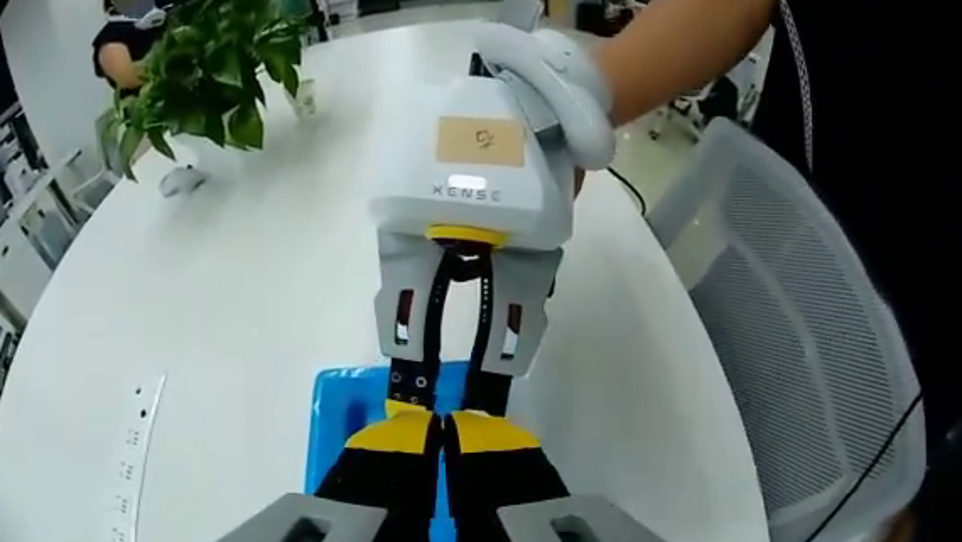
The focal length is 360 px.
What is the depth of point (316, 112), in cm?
73.1
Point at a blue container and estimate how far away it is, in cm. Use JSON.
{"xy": [348, 397], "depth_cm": 26.0}
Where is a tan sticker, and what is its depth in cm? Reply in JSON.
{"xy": [483, 140], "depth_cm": 9.7}
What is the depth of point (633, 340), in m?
0.283
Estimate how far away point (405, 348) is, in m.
0.165
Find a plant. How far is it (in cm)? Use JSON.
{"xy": [232, 34], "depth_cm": 37.6}
